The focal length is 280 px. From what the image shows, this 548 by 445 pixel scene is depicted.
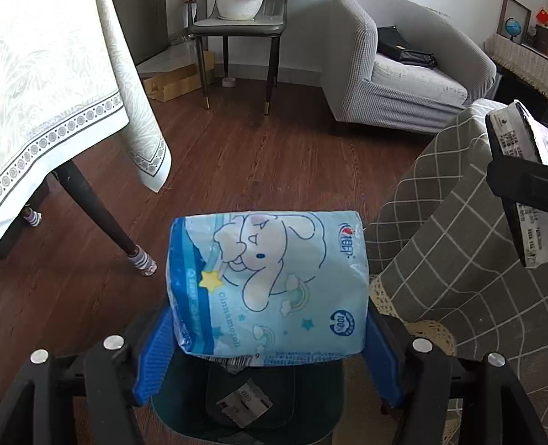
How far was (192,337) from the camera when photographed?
93mm

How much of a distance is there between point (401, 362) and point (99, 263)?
0.795m

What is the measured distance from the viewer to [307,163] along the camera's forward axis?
3.321 ft

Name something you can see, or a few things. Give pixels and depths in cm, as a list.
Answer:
- dark green trash bin (247, 420): 44.7 cm
- grey armchair (402, 68): 88.7 cm
- light blue cartoon tissue pack (269, 283): 9.7 cm
- potted plant (242, 13): 101.4 cm

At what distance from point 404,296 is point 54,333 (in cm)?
76.3

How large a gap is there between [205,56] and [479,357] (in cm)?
172.7

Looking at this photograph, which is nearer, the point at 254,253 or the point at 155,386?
the point at 155,386

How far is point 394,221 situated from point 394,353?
1.230 ft

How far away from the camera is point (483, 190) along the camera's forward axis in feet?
0.623

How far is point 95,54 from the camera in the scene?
23.8cm

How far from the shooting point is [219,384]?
0.499 metres

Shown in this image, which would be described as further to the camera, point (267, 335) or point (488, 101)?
point (488, 101)

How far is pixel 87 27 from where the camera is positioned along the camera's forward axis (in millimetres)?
211

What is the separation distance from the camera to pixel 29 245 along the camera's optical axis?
667mm

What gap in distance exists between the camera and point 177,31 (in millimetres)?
2244

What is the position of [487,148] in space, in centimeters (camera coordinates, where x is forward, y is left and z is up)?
(19.8, -19.9, 6.6)

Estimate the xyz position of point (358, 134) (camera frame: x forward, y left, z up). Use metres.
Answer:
(1.193, -0.386, 0.399)

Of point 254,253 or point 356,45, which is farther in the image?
point 356,45
